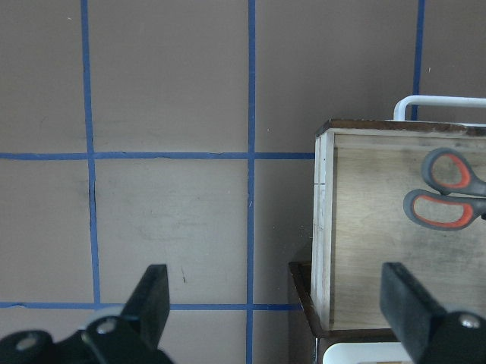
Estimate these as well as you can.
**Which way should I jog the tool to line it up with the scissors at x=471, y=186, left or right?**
right

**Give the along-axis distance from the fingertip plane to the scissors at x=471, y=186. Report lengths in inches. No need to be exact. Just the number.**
9

